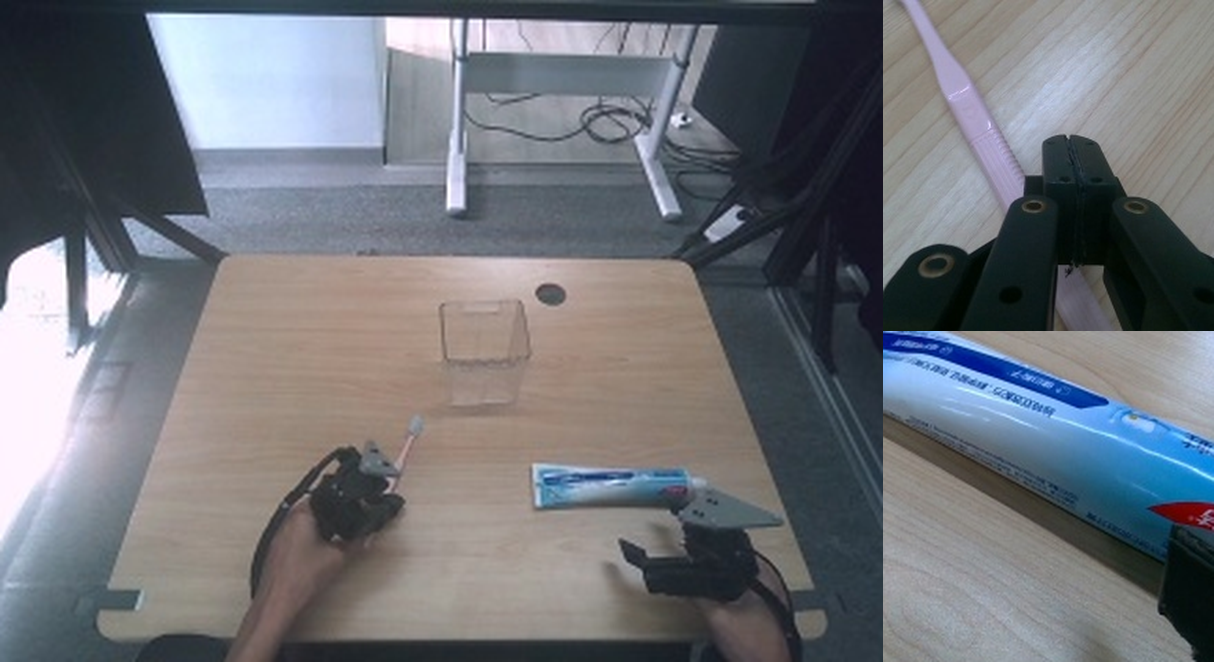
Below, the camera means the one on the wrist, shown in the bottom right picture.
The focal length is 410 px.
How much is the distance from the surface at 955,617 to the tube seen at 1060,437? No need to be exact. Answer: I get 6 cm.
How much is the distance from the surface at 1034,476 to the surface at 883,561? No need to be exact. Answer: I get 6 cm.
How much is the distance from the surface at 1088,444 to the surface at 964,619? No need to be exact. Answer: I get 6 cm.
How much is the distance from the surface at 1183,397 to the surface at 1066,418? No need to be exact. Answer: I get 9 cm.
